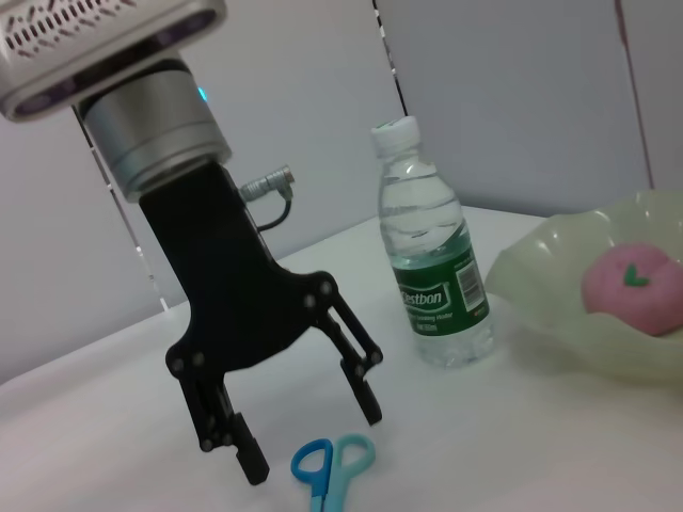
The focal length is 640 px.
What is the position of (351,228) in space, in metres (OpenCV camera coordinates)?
(0.004, -0.040, 0.897)

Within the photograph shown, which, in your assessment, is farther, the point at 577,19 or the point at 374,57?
the point at 374,57

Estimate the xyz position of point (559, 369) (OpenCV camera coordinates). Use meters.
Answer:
(0.138, 0.073, 0.424)

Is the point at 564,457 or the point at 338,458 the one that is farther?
the point at 338,458

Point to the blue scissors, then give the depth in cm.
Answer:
(328, 467), 39.3 cm

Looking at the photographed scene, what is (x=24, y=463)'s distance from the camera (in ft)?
1.772

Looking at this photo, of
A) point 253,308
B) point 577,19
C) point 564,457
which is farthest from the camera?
point 577,19

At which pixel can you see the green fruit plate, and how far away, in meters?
(555, 289), 0.482 meters

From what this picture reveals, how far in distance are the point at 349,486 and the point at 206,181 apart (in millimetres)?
200

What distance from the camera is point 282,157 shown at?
0.847m

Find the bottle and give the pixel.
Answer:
(432, 261)

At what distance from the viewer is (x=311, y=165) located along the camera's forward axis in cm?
86.5

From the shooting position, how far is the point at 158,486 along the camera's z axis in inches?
17.49

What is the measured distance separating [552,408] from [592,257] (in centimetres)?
15.7

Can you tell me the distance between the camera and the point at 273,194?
854 millimetres

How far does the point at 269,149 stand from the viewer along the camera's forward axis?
83.8cm

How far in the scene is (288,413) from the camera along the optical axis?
480mm

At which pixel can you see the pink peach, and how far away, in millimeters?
[635,286], 415 millimeters

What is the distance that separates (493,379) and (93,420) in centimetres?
35.6

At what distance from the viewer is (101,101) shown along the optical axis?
0.892ft

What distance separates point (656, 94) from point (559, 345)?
229 mm
